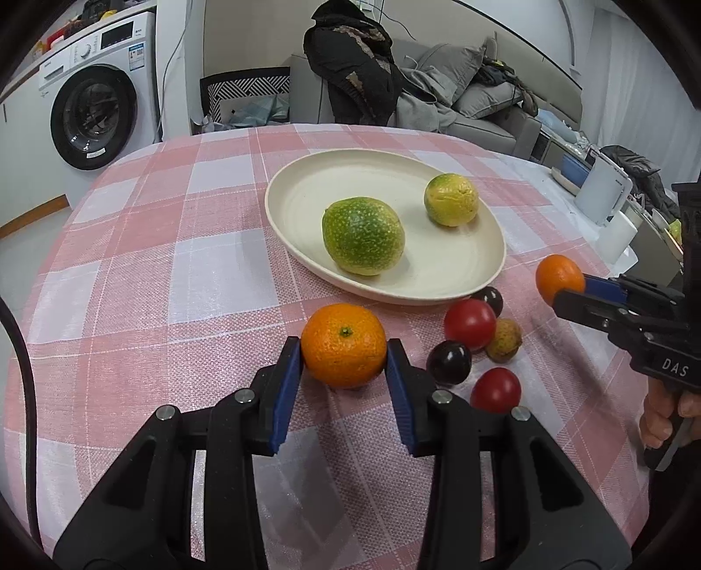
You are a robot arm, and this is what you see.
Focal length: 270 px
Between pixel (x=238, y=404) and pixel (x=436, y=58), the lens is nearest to pixel (x=238, y=404).
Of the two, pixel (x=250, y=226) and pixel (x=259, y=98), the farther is pixel (x=259, y=98).
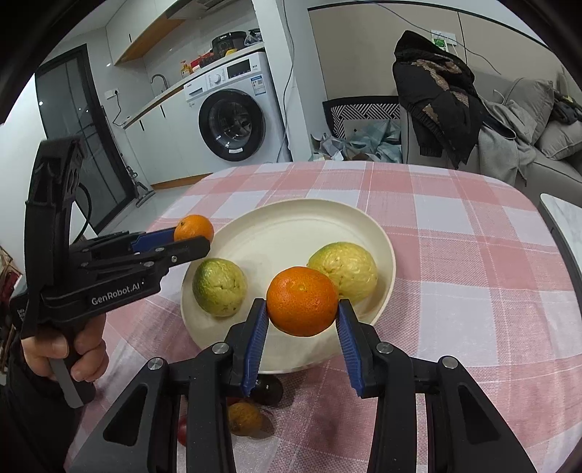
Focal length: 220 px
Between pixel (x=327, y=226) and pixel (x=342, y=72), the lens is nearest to pixel (x=327, y=226).
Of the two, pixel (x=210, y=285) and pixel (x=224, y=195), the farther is pixel (x=224, y=195).
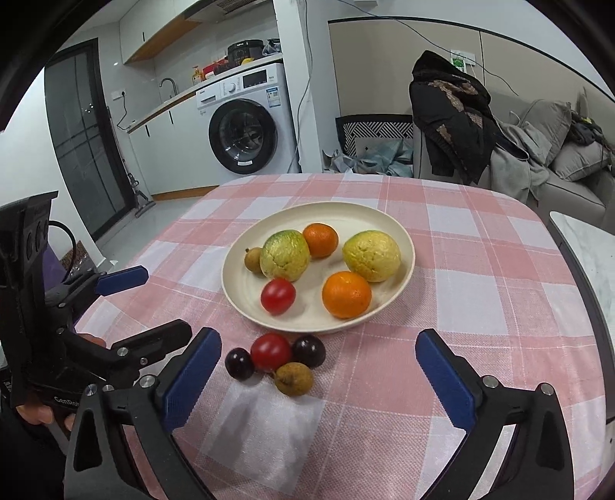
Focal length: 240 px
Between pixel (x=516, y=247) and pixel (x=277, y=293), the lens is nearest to pixel (x=277, y=293).
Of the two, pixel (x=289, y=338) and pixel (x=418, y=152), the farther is pixel (x=418, y=152).
